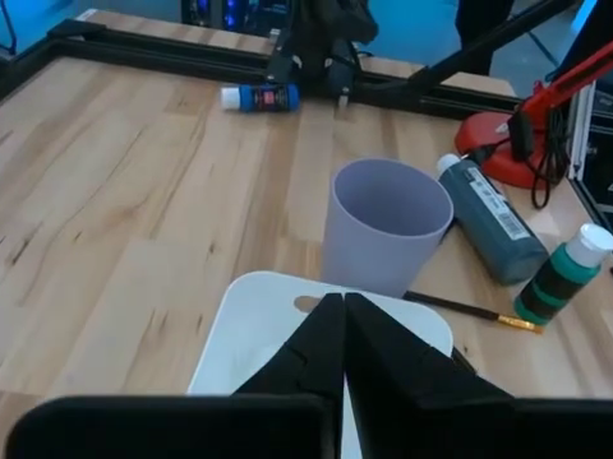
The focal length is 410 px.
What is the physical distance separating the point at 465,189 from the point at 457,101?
261mm

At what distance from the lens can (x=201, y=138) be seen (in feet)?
1.637

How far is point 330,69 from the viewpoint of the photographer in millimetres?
584

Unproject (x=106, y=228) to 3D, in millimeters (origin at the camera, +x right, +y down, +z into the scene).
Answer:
(-182, -1, 378)

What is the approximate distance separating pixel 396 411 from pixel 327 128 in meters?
0.513

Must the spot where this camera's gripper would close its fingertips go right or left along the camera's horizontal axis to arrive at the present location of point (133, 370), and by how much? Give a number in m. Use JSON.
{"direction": "left", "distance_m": 0.133}

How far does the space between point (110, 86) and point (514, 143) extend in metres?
0.530

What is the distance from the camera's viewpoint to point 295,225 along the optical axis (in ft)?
1.355

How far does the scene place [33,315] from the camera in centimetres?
30.7

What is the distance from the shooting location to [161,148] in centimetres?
47.4

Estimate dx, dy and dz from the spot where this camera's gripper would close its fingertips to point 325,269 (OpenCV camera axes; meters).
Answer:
(0.001, 0.008, 0.181)

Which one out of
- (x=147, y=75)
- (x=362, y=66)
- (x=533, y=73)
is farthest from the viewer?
(x=533, y=73)

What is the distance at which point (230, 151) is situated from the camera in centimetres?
48.8

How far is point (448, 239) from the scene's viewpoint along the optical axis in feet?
1.404

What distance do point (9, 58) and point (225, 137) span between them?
11.76 inches

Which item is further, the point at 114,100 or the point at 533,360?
the point at 114,100

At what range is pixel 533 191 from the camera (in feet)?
1.592

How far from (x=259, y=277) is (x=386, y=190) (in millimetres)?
108

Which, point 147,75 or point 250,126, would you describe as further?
point 147,75

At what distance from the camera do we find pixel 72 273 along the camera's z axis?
0.338m

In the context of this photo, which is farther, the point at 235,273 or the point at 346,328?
the point at 235,273

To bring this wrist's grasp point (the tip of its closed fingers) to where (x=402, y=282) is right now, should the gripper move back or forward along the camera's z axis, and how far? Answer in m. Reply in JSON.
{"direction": "forward", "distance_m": 0.159}

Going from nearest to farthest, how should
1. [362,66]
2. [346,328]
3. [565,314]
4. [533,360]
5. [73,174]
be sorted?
[346,328]
[533,360]
[565,314]
[73,174]
[362,66]

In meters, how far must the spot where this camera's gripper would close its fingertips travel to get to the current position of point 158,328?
0.245

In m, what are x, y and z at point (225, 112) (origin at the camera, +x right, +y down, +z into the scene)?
(-0.106, -0.154, 0.547)

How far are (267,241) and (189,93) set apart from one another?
0.294 meters

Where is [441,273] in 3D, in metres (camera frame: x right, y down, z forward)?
(0.128, 0.042, 0.391)
